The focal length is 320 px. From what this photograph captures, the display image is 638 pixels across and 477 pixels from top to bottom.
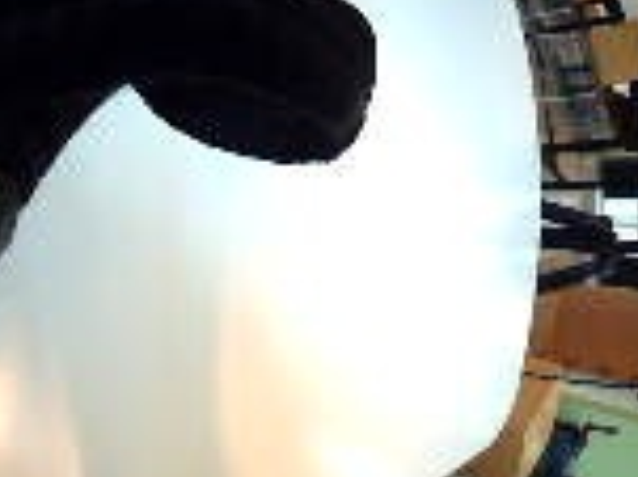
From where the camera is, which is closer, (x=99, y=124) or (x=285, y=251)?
(x=99, y=124)

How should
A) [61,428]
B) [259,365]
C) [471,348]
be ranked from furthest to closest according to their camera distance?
[471,348] → [259,365] → [61,428]

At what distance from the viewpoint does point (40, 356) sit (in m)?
0.091

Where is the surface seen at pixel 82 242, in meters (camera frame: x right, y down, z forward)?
(-0.093, -0.003, 0.107)

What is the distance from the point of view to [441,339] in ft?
0.789

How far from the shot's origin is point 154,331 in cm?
12.0

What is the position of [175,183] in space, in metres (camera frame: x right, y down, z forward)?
(-0.061, -0.026, 0.132)

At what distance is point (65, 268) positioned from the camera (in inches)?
4.02

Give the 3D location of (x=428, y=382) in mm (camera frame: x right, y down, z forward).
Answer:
(91, 109, 232)

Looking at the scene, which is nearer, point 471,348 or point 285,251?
point 285,251

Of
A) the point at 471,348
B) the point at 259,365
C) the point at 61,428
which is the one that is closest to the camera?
the point at 61,428

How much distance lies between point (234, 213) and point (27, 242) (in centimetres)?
9.0

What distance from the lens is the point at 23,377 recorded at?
0.279 feet

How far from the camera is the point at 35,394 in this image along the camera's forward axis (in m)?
0.087

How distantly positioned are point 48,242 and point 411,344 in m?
0.222

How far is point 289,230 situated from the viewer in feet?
0.531

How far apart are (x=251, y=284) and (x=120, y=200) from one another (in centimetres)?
7.0

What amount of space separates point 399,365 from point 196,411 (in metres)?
0.141

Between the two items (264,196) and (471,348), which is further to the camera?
(471,348)

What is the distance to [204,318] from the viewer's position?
5.26 inches

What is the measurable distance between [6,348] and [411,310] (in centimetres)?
23.1

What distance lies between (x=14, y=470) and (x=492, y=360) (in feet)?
1.305

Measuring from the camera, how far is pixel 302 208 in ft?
0.548
